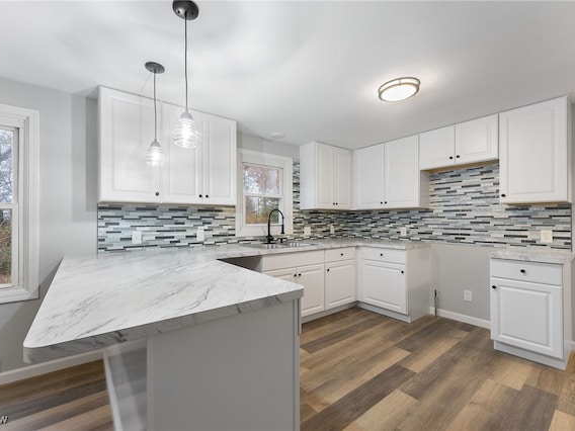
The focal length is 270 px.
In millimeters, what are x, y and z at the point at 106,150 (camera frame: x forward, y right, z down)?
(2001, -1416, -510)

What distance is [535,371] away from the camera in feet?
6.87

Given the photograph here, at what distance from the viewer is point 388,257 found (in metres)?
3.13

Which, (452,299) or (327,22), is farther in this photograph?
(452,299)

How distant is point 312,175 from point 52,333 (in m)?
3.16

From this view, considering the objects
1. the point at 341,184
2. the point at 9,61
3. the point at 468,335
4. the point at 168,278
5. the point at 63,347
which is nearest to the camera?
the point at 63,347

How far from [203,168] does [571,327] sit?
3563 millimetres

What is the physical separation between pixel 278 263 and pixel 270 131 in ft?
5.05

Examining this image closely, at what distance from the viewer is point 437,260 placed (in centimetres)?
330

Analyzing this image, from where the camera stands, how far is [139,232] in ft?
7.78

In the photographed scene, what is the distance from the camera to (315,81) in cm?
202

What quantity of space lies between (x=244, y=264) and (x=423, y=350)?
1811 mm

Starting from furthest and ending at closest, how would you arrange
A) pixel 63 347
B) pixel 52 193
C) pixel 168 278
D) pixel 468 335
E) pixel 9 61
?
1. pixel 468 335
2. pixel 52 193
3. pixel 9 61
4. pixel 168 278
5. pixel 63 347

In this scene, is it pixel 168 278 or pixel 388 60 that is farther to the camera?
pixel 388 60

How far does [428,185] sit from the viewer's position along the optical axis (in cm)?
338

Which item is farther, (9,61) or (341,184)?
(341,184)

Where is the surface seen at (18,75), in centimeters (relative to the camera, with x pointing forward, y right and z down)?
(183, -196, -102)

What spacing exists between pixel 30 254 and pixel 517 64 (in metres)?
3.74

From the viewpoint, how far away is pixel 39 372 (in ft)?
6.31

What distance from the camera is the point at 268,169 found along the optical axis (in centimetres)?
349

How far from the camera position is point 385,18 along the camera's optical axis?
143 centimetres

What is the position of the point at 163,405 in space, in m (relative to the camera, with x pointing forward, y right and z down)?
(0.74, -0.36, 0.54)

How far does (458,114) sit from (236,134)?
7.35 ft
